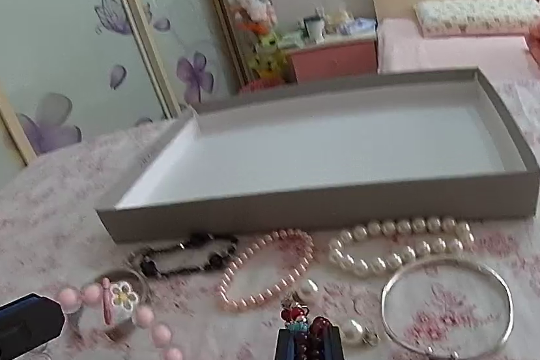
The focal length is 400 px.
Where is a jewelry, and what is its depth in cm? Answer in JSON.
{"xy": [264, 241], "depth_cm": 26.5}
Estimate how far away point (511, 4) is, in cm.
152.8
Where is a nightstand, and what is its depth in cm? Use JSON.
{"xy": [340, 55], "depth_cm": 185.7}
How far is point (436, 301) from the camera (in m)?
0.20
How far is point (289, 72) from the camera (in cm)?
204.9
